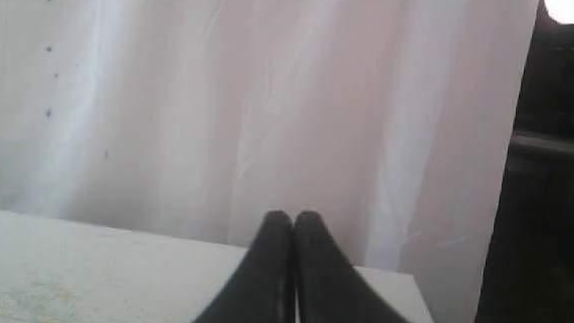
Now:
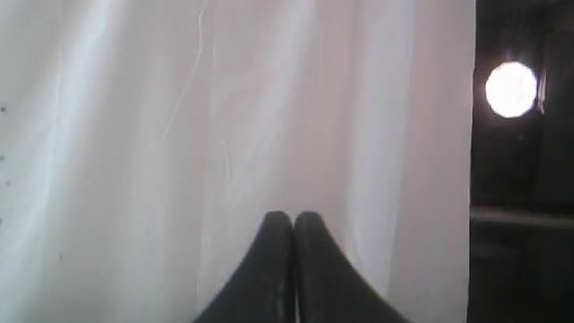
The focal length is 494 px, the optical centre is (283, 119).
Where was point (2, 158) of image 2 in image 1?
[49, 49]
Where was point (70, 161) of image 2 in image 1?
[114, 59]
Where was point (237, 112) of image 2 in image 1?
[281, 23]
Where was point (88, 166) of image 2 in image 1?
[131, 65]
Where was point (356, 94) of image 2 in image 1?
[408, 13]
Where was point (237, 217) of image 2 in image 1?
[273, 129]
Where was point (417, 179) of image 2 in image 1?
[459, 108]
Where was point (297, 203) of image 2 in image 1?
[332, 123]
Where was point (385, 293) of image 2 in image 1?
[410, 213]
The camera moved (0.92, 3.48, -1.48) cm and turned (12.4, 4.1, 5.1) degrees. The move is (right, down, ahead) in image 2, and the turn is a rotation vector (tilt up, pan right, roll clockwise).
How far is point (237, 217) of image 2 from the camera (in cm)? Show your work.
Same point in image 1: (273, 129)
Lens distortion: small
Corrected for the turn = (273, 129) rotated by (-12.4, -4.1, -5.1) degrees = (242, 241)
Shift in y = 241 - 217 = 24 px
Pixels from centre = 241 - 119 = 122 px
Depth = (focal length × move down - pixels from centre × move ahead) / shift = (494 × 3.48 - 122 × (-1.48)) / 24 = (1719.12 - (-180.56)) / 24 = 1899.68 / 24 = 79.2 cm
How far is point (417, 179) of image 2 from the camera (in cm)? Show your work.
Same point in image 1: (459, 108)
Lens distortion: small
Corrected for the turn = (459, 108) rotated by (-12.4, -4.1, -5.1) degrees = (425, 201)
Shift in y = 201 - 179 = 22 px
Pixels from centre = 201 - 119 = 82 px
Depth = (focal length × move down - pixels from centre × move ahead) / shift = (494 × 3.48 - 82 × (-1.48)) / 22 = (1719.12 - (-121.36)) / 22 = 1840.48 / 22 = 83.7 cm
